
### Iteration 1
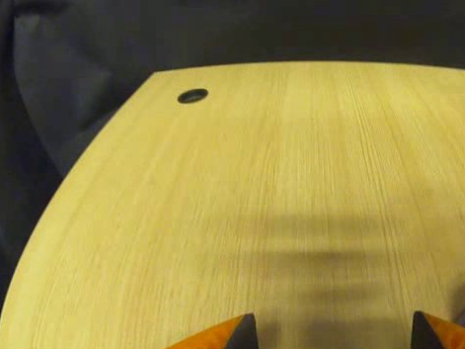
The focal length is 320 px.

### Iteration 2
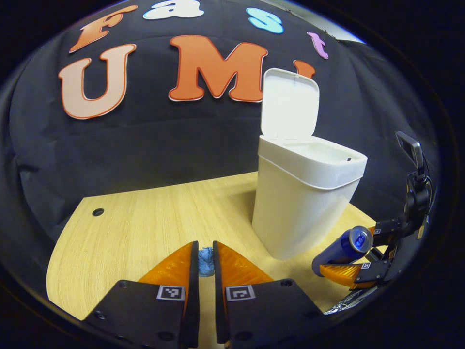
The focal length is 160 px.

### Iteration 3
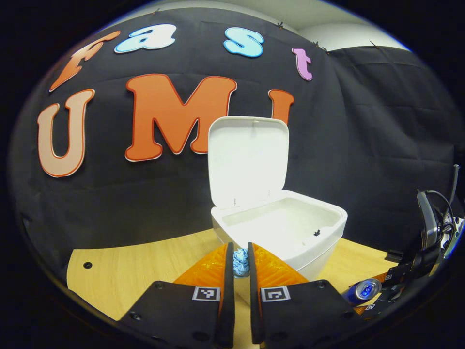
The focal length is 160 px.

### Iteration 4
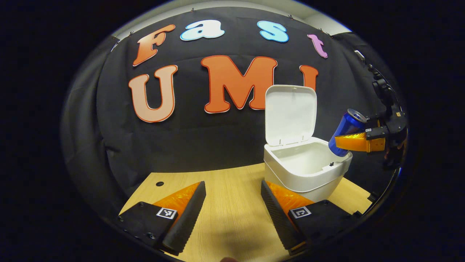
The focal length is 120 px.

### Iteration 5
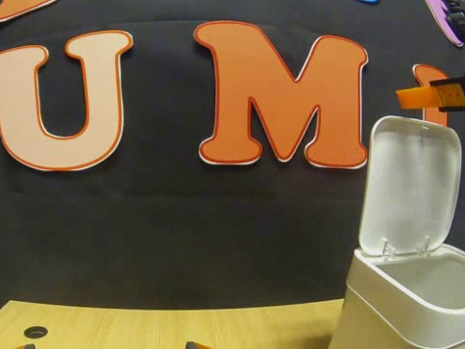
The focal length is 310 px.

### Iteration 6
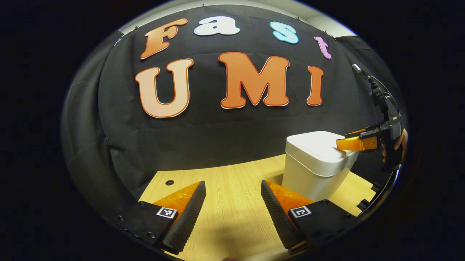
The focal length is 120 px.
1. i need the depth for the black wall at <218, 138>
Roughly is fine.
572 millimeters
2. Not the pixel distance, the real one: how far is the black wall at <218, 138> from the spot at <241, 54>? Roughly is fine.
480 millimeters
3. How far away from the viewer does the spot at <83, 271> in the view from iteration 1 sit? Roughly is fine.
250 millimeters
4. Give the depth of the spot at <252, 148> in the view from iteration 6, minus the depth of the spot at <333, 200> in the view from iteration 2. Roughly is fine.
408 millimeters
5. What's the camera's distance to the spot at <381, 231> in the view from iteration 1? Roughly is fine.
221 millimeters
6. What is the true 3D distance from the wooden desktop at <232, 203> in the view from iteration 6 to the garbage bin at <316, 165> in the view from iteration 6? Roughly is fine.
354 millimeters
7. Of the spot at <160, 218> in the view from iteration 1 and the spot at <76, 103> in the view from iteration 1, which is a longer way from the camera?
The spot at <76, 103> in the view from iteration 1
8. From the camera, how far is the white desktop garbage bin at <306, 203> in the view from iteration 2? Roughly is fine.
234 millimeters
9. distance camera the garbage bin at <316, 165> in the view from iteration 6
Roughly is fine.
200 millimeters
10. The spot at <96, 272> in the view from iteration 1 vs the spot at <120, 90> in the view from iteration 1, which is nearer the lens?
The spot at <96, 272> in the view from iteration 1
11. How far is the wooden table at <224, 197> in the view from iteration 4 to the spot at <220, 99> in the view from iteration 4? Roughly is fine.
489 millimeters
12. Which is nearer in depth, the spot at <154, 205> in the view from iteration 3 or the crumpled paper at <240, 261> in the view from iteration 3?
The crumpled paper at <240, 261> in the view from iteration 3
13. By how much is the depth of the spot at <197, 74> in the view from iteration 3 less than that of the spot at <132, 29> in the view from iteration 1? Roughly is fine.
93 millimeters
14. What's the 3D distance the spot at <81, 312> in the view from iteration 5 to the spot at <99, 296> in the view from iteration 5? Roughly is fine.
71 millimeters
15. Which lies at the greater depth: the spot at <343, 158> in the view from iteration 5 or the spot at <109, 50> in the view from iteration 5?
The spot at <343, 158> in the view from iteration 5
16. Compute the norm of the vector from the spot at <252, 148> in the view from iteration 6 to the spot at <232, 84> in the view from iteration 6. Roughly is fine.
399 millimeters
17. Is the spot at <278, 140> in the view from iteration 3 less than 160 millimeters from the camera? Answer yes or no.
No
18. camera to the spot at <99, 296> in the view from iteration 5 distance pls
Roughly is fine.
568 millimeters
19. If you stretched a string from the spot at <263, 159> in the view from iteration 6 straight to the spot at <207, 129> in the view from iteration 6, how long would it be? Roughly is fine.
405 millimeters
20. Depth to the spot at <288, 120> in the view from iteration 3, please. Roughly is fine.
659 millimeters
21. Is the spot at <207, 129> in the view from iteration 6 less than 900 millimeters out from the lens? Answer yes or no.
Yes
